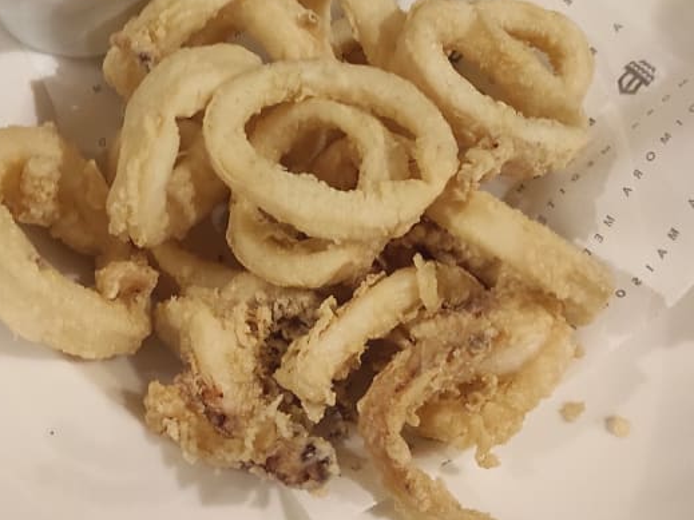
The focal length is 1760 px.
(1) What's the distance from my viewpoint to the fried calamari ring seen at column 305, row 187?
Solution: I'd estimate 0.428 meters.
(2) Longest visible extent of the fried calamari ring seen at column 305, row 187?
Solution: 0.062 meters end to end.
